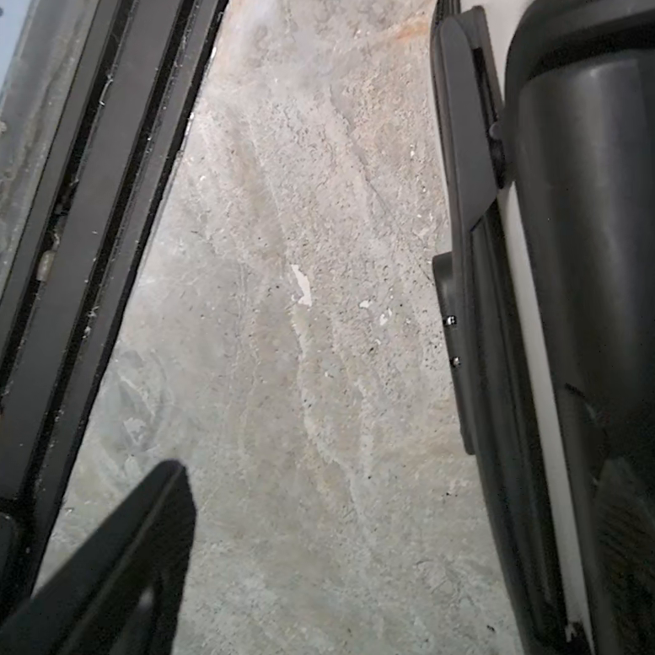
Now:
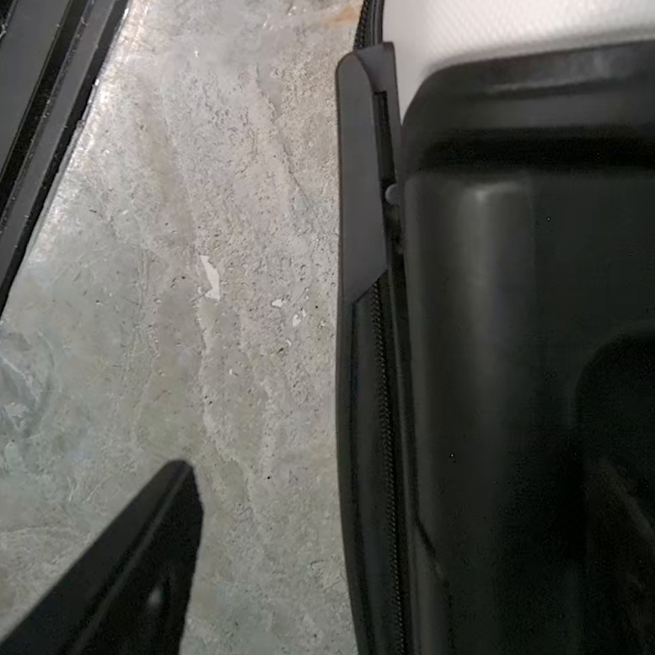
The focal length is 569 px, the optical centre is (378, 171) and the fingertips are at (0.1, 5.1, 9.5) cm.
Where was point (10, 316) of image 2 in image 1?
[126, 336]
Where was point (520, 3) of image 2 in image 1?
out of view
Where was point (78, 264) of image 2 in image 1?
[183, 282]
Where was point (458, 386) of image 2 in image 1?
[586, 238]
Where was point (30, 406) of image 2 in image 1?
[146, 420]
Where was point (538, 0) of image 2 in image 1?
out of view
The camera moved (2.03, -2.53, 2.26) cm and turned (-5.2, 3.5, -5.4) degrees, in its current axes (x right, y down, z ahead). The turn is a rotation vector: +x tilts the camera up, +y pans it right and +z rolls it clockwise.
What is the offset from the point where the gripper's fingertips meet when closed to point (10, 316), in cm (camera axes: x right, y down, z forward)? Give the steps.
In image 1: (126, 336)
Lens distortion: small
Corrected for the turn = (126, 336) rotated by (5.2, -3.5, 5.4) degrees = (77, 259)
Disparity in x = 77 − 10 = 67 px
Pixels from centre = 77 − 378 = -301 px
Depth = (focal length × move right − pixels from centre × move ahead) / disparity = (569 × 2.03 − (-301) × 2.26) / 67 = (1155.07 − (-680.26)) / 67 = 1835.33 / 67 = 27.4 cm
Right of the camera ≈ -17.8 cm
Down from the camera ≈ 6.6 cm
Offset = (right, down, depth) − fingertips = (-17.8, 6.6, 27.4) − (0.1, 5.1, 9.5) = (-17.9, 1.5, 17.9) cm
If I closed now, would that point be between the fingertips? no
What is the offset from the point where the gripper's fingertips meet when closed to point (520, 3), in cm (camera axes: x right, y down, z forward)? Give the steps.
In image 1: out of view, so can't triangulate
Depth by eye ≈ 8.9 cm
Right of the camera ≈ 2.2 cm
Down from the camera ≈ -2.4 cm
Offset = (right, down, depth) − fingertips = (2.2, -2.4, 8.9) − (0.1, 5.1, 9.5) = (2.1, -7.5, -0.6) cm
If I closed now, would that point be between the fingertips? no
